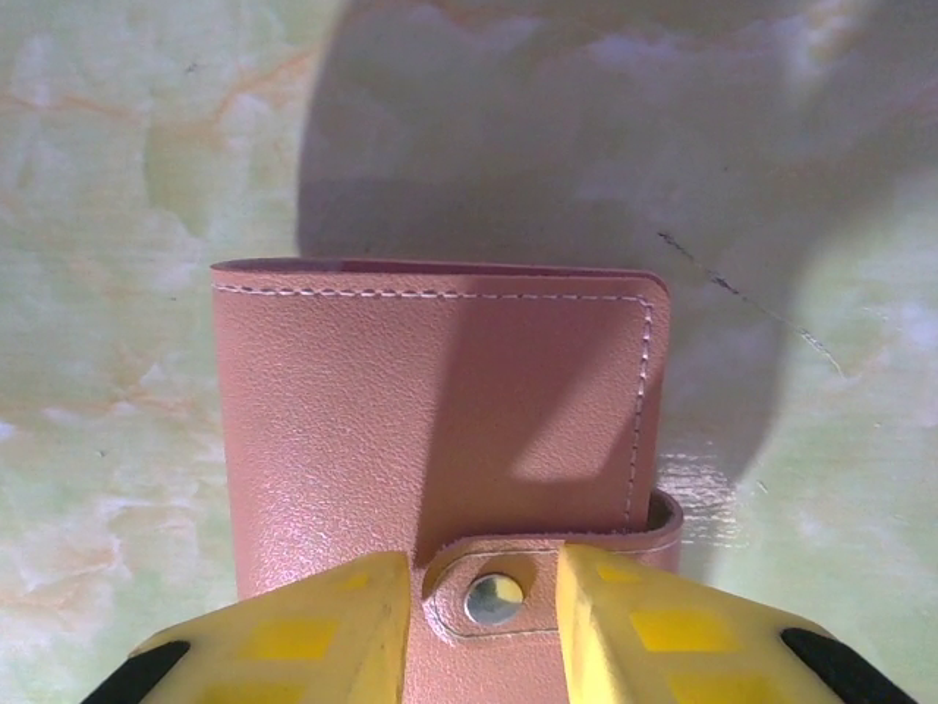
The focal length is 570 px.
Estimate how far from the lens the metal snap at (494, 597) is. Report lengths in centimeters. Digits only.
9.2
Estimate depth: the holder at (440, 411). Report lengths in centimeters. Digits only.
8.8
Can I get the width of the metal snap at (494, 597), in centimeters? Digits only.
1.0
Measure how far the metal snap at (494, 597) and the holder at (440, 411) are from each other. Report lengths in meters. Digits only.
0.032
